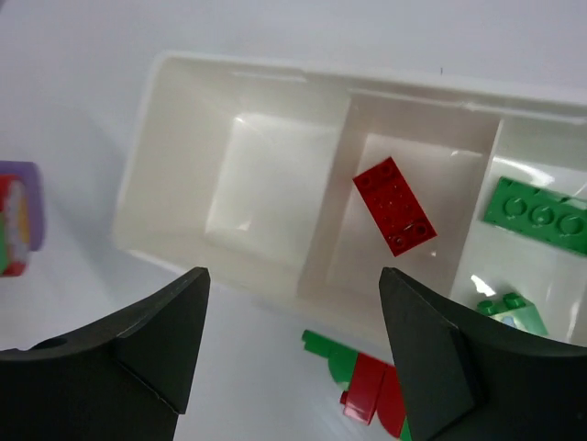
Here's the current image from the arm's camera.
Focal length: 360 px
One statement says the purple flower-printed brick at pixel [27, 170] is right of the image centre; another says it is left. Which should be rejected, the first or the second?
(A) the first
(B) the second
(A)
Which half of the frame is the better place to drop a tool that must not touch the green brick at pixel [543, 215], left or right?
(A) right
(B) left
(B)
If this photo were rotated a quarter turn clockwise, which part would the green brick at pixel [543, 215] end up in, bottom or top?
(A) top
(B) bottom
(B)
